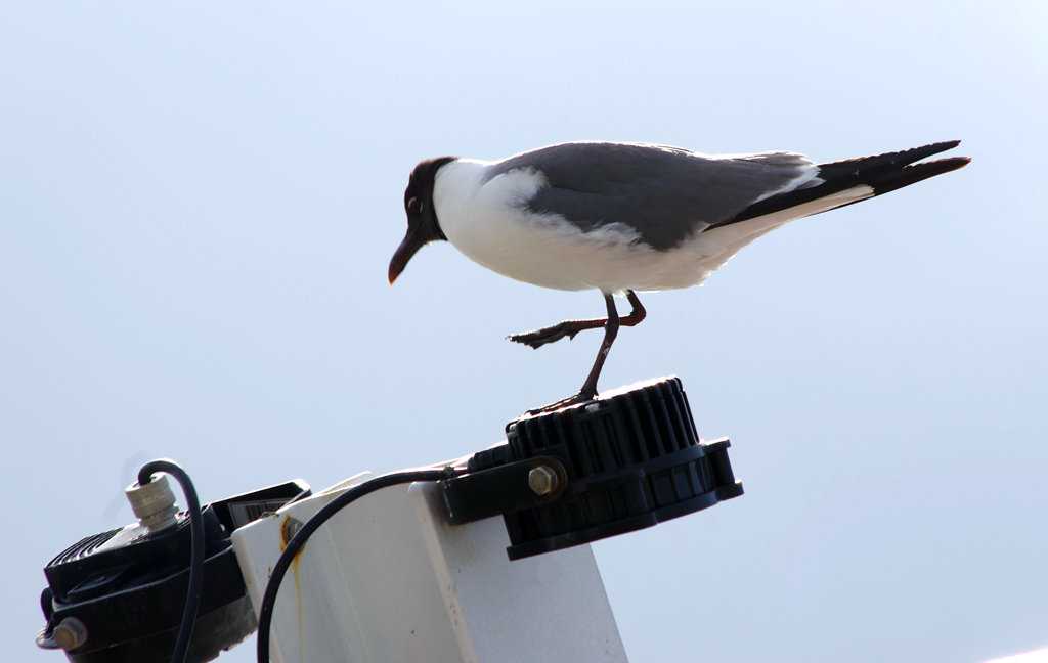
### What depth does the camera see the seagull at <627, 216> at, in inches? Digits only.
45.3

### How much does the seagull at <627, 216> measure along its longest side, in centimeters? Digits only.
43.6

